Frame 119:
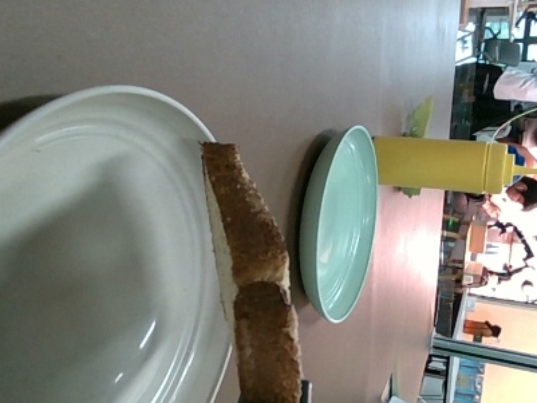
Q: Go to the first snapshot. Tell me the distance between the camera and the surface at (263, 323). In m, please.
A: The surface at (263, 323) sits about 0.137 m away.
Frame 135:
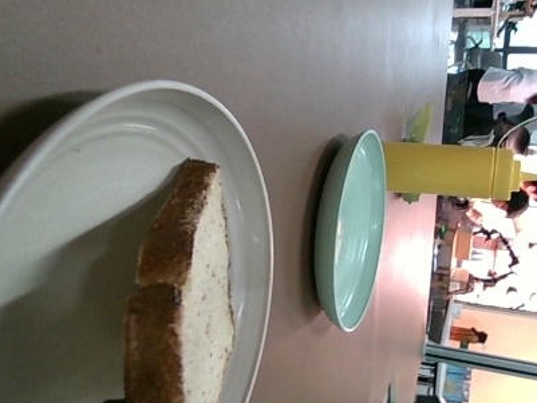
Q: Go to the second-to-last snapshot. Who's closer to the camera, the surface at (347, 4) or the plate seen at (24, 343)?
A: The plate seen at (24, 343), I think.
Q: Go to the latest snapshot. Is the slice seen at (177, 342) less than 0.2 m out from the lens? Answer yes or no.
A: Yes
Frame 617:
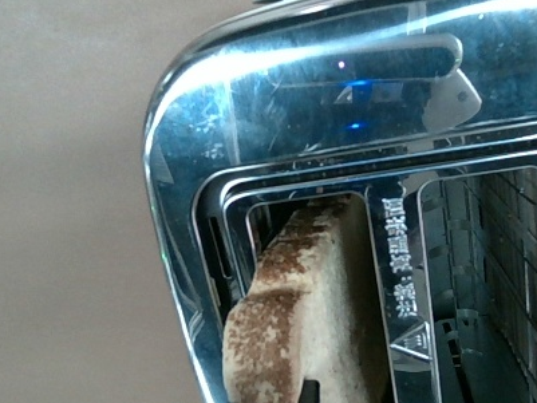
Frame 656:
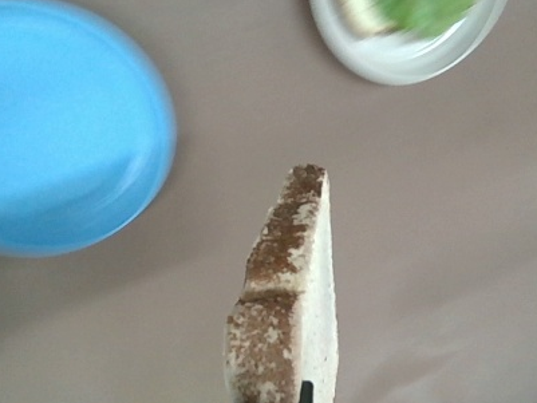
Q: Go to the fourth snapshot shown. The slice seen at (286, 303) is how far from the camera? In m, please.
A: 0.141 m from the camera.
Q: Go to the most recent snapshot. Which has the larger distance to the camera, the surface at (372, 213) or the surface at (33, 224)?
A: The surface at (372, 213).
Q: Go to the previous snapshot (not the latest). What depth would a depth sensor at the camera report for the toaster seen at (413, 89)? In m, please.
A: Maybe 0.138 m.
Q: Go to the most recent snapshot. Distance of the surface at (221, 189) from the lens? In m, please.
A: About 0.503 m.
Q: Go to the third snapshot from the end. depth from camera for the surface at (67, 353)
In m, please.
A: Maybe 0.191 m.
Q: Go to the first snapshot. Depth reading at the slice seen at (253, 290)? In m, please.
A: 0.144 m.
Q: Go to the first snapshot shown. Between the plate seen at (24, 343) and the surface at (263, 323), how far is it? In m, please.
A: I'd say 0.119 m.
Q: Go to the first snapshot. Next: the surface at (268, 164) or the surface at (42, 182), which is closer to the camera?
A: Going with the surface at (42, 182).
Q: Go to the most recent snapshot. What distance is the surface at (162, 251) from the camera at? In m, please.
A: Roughly 0.511 m from the viewpoint.
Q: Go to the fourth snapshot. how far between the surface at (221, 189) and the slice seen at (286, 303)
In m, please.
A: roughly 0.367 m
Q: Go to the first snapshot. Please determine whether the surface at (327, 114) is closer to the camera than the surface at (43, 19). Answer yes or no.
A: No
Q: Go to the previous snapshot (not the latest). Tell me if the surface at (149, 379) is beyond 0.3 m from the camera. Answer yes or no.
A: Yes
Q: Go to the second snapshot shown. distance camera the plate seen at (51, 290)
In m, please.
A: Close to 0.182 m.
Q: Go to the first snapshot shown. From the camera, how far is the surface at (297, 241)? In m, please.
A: Approximately 0.478 m.
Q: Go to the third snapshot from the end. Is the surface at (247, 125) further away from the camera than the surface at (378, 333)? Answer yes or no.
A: No
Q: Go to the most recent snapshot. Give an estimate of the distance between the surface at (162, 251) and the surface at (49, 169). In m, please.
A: I get 0.129 m.
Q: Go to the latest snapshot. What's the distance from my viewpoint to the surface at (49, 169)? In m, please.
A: Maybe 0.439 m.
